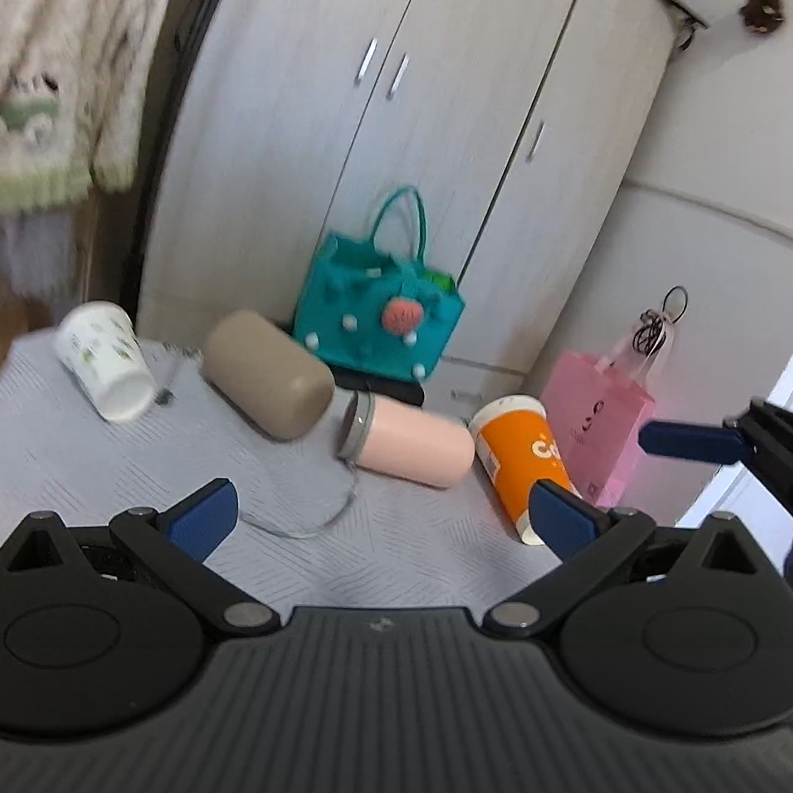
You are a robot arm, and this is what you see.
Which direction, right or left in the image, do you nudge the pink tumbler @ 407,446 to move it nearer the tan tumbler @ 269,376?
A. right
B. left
B.
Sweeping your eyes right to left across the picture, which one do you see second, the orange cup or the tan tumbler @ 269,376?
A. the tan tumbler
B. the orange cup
A.
